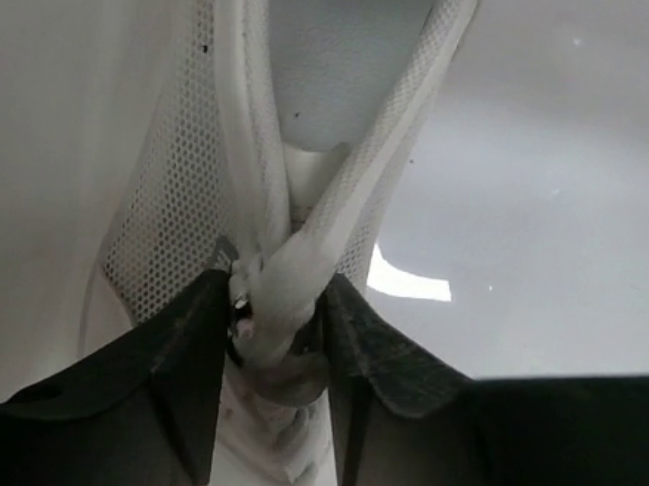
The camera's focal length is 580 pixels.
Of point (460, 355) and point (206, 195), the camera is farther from point (206, 195).
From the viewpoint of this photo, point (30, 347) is 20.6 centimetres away.
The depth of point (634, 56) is 21.3 centimetres.
